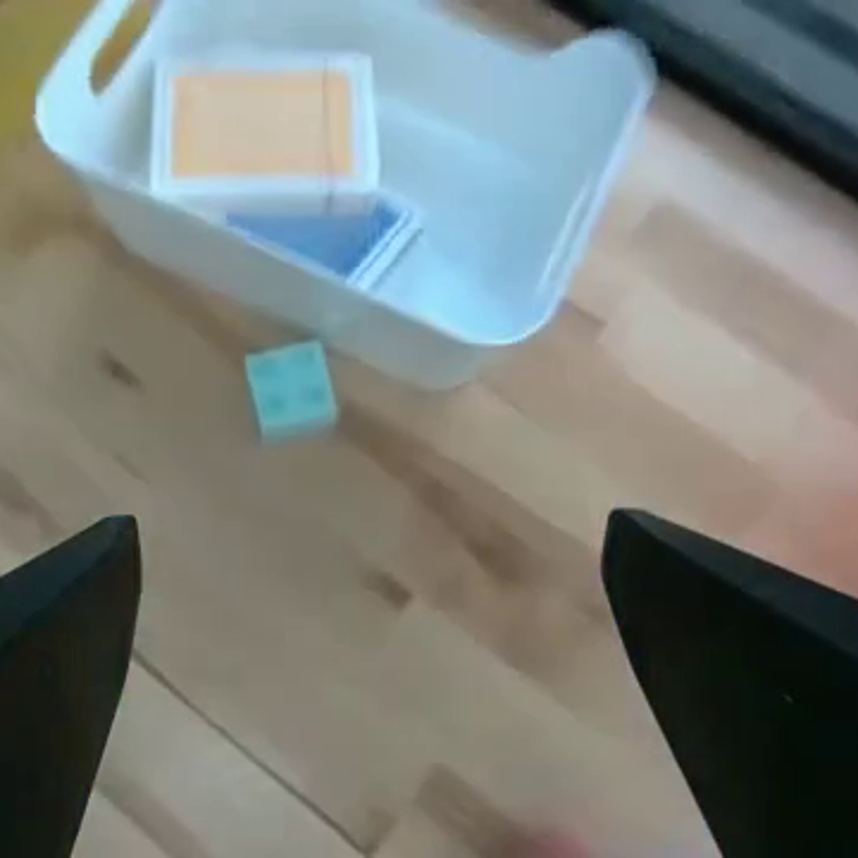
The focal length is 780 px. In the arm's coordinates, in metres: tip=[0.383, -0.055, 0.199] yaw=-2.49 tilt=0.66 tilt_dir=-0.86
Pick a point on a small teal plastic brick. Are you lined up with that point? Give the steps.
Small teal plastic brick: pixel (291, 389)
Going straight down, the gripper lands at: (367, 627)
Gap right in the image: about -0.030 m
Gap up in the image: about 0.091 m
Image right, in the arm's axes = (cos(yaw), sin(yaw)) = (cos(-2.49), sin(-2.49)) = (-0.795, -0.606)
Image up, in the arm's axes = (-sin(yaw), cos(yaw)) = (0.606, -0.795)
Move = gap right * image right + gap up * image up = -0.030 * (-0.795, -0.606) + 0.091 * (0.606, -0.795) = (0.079, -0.054) m
Goal = tip + move = (0.383, -0.055) + (0.079, -0.054) = (0.462, -0.109) m
Length of the move = sqrt(0.079^2 + (-0.054)^2) = 0.096 m
Lined up (within 0.02 m)? 0.096 >= 0.02, so no
